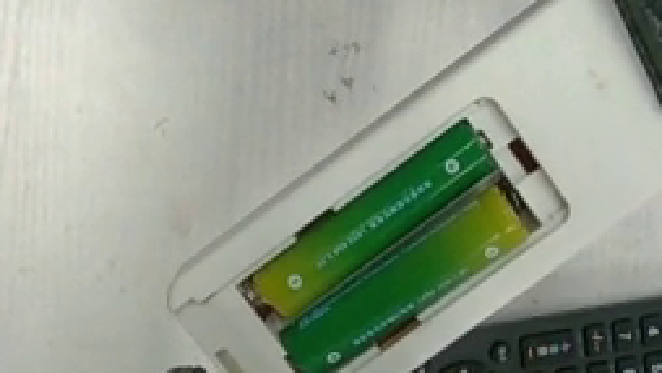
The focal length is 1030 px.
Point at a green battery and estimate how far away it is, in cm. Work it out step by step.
Position in the image: (358, 233)
Edges: (264, 300), (483, 140)
Apparent size = √((483 - 264)² + (300 - 140)²) = 271 px
Physical size ≈ 4.2 cm
Depth = focal length · physical size / apparent size = 1030 · 4.2 / 271 = 16.0 cm
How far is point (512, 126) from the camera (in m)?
0.158
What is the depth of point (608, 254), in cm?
37.1
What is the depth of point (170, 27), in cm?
34.1
